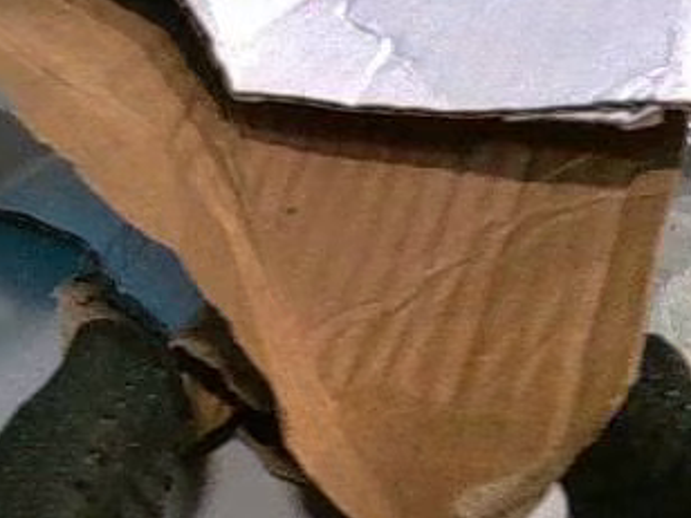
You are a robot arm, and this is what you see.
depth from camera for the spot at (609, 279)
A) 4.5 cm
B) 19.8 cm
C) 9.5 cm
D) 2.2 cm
C
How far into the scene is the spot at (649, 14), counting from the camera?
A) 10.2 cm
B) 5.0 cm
A
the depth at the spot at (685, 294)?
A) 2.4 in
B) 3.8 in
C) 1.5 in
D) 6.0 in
D
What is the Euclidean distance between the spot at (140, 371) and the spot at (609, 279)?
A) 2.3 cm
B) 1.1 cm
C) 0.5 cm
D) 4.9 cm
D
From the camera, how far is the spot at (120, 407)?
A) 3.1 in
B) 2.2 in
A
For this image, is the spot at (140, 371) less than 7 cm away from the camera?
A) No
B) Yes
A
